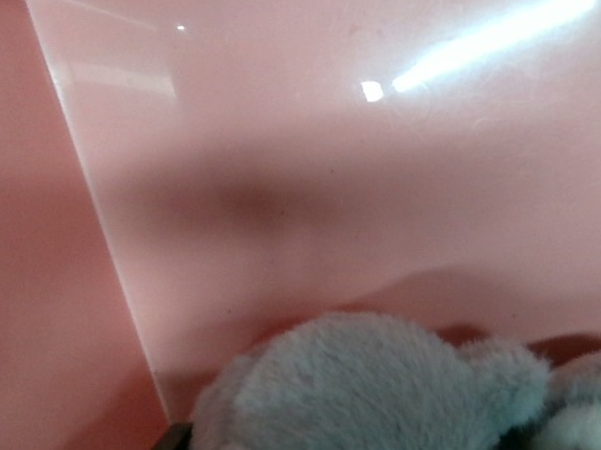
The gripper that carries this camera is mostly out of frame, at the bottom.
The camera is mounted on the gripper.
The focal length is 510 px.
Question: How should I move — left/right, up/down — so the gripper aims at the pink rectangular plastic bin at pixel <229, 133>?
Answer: left 1.4 inches; up 3.7 inches

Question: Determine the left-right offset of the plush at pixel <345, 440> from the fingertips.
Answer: right 0.1 inches

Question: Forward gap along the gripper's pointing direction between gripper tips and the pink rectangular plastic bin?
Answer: roughly 0.2 inches

